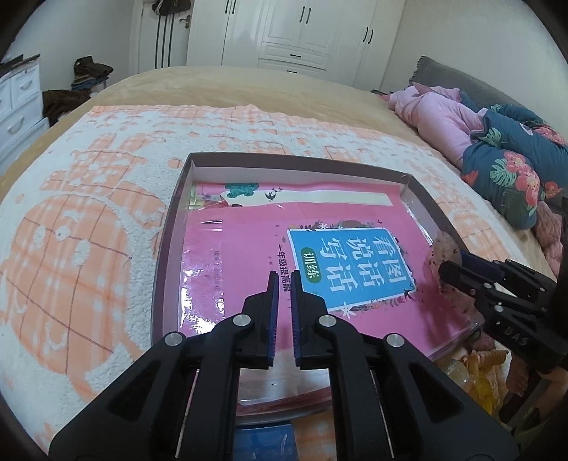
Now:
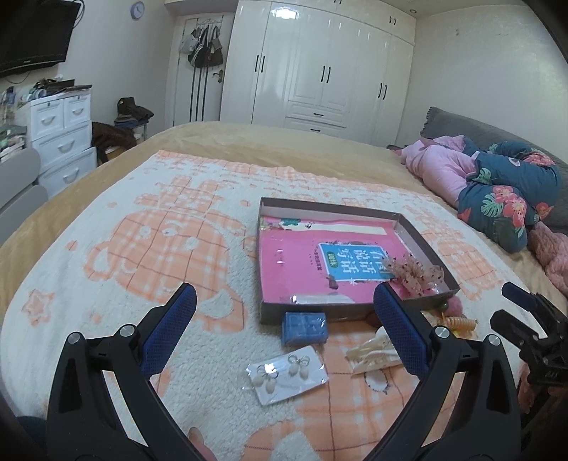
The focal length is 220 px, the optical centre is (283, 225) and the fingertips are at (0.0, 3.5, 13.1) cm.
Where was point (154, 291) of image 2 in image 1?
[41, 347]
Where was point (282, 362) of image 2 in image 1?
out of view
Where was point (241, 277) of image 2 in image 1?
[146, 317]
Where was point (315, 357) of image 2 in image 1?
out of view
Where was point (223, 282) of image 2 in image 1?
[121, 328]
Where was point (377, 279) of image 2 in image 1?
[386, 296]
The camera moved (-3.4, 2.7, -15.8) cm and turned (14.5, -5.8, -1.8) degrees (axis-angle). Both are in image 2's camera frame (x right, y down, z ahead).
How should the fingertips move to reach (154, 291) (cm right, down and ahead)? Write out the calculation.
Same point in image 1: (41, 347)
Lens distortion: too large to triangulate
Estimated depth ≈ 21.5 cm
Right of the camera ≈ -15.1 cm
Down from the camera ≈ 7.7 cm
Offset = (right, down, depth) − fingertips = (-15.1, 7.7, 21.5) − (0.0, 3.5, 13.1) = (-15.1, 4.2, 8.4) cm
If I closed now, would that point be between the fingertips? no
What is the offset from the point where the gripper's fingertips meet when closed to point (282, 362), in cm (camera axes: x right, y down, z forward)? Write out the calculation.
Same point in image 1: out of view, so can't triangulate
Estimated depth ≈ 16.4 cm
Right of the camera ≈ -0.1 cm
Down from the camera ≈ 11.9 cm
Offset = (right, down, depth) − fingertips = (-0.1, 11.9, 16.4) − (0.0, 3.5, 13.1) = (-0.1, 8.4, 3.3) cm
If I closed now, would that point be between the fingertips? no
